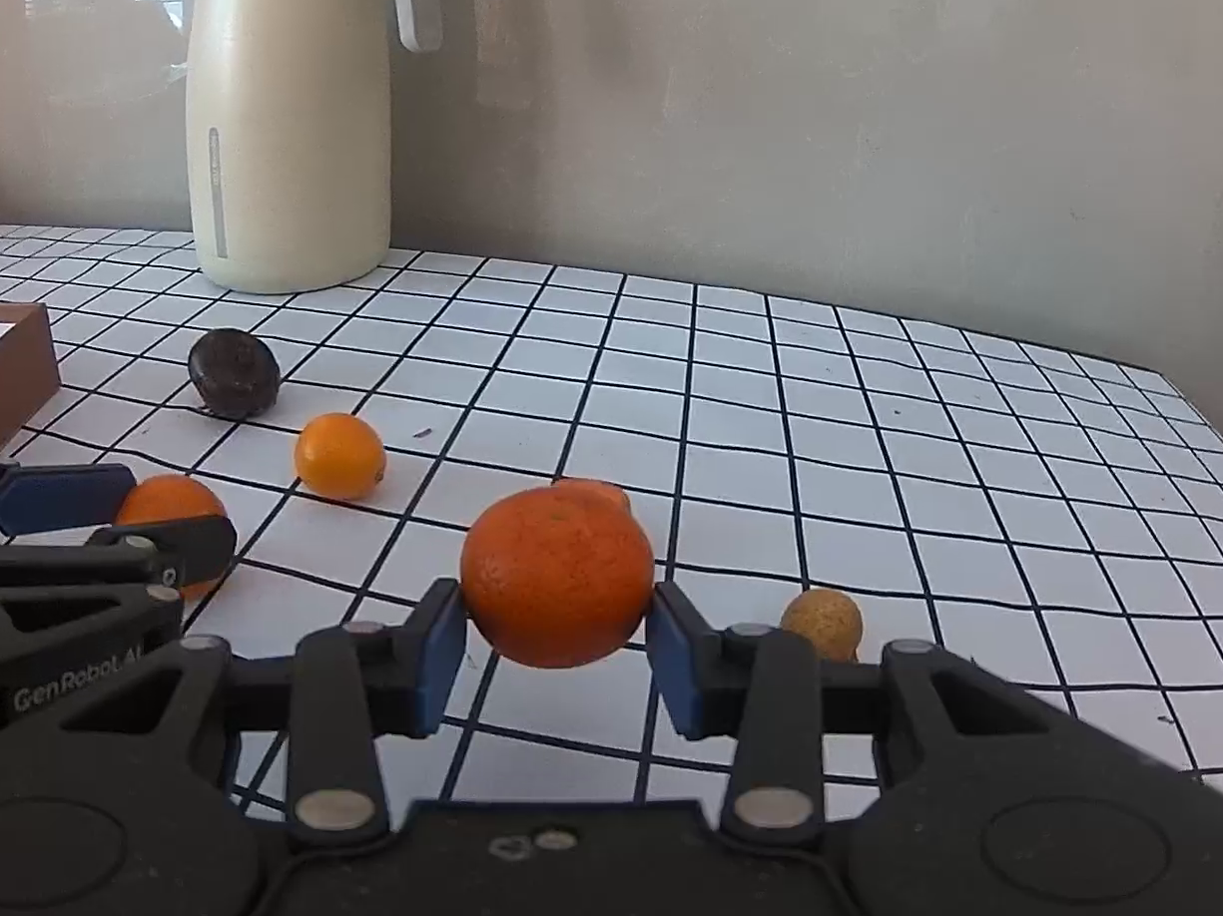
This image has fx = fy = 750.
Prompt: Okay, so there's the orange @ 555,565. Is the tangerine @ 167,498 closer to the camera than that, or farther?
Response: Farther.

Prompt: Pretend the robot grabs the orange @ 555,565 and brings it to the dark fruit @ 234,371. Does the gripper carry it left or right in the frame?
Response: Left.

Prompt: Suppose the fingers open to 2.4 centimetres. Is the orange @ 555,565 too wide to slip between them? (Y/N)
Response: Y.

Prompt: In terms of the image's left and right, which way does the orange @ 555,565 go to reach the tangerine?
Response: Left.

